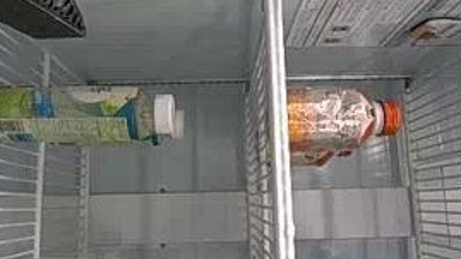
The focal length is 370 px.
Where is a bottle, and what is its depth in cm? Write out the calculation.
Location: (79, 115)
Opposite edges: (84, 86), (84, 144)
Apparent size = 144 − 86 = 58 px
Physical size ≈ 5.8 cm
Depth = focal length × physical size ÷ apparent size = 370 × 5.8 ÷ 58 = 37.0 cm
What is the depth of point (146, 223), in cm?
62.9
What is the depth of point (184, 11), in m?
0.41
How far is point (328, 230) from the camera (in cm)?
62.2
